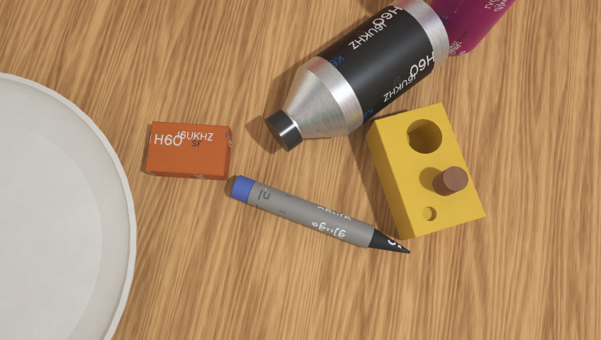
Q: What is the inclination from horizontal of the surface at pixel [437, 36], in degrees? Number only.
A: 34
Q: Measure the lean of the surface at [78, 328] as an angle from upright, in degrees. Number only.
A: 68
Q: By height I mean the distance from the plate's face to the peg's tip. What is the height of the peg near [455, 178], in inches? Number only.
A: 0.8
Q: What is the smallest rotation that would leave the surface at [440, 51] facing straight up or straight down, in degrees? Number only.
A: 57
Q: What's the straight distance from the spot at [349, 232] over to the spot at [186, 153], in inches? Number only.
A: 5.3
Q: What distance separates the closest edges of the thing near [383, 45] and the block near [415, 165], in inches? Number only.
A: 0.2
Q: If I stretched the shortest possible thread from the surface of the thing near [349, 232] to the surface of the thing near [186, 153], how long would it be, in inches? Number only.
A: 0.3
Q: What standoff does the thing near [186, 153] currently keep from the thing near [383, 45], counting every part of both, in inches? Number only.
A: 1.1
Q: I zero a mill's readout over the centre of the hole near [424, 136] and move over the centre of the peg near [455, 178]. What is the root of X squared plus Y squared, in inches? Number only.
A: 1.5
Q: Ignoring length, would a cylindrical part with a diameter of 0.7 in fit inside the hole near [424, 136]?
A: Yep.
